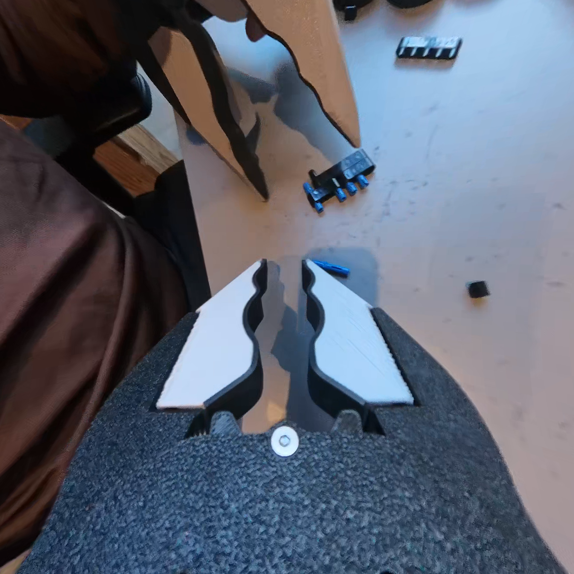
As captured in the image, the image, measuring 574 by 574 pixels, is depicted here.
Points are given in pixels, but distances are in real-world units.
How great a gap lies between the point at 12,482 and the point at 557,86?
41.8 cm

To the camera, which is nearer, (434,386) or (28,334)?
(434,386)

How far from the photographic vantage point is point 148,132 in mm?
850

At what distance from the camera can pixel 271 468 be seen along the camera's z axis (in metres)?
0.048

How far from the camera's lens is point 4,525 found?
0.548ft

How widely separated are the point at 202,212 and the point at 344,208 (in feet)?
0.374

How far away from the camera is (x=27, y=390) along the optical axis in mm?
158

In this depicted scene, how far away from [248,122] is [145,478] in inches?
8.09

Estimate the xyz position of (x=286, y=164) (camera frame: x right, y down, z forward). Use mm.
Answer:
(0, -93, 183)

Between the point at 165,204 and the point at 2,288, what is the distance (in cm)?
21.2

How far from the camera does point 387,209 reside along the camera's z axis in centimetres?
15.5

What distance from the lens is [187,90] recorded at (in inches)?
5.47

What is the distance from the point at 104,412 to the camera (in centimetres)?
6.0

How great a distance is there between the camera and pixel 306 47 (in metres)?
0.109

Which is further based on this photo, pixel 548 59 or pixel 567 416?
pixel 548 59

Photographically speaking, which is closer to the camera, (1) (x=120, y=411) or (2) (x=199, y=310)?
(1) (x=120, y=411)

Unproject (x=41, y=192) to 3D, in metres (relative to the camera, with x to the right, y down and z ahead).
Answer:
(-0.197, -0.076, 0.193)
